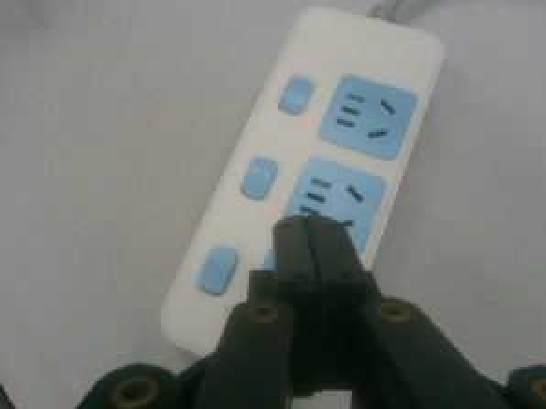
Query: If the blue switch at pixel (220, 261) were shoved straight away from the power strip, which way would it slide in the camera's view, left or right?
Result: left
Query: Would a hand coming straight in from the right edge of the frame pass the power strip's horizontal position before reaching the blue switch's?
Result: yes
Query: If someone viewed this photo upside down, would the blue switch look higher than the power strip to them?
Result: yes
